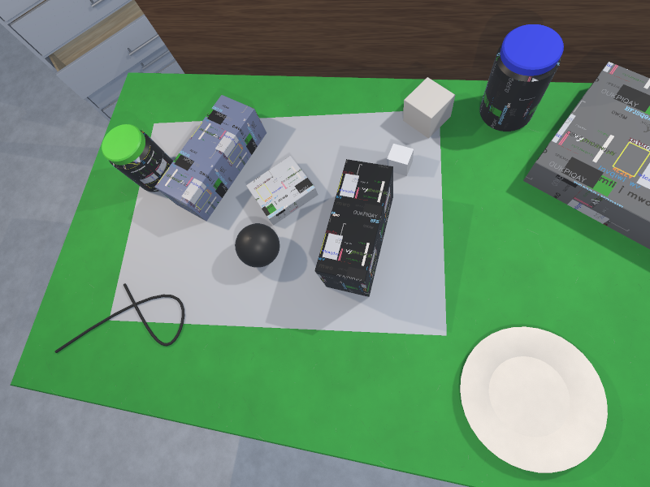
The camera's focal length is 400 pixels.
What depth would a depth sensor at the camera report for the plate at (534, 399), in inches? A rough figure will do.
20 inches

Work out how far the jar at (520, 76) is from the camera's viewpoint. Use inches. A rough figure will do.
21 inches

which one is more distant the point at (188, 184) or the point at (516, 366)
the point at (188, 184)

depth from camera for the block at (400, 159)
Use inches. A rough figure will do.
24 inches

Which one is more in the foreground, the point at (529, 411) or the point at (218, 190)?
the point at (529, 411)

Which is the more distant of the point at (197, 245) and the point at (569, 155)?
the point at (197, 245)

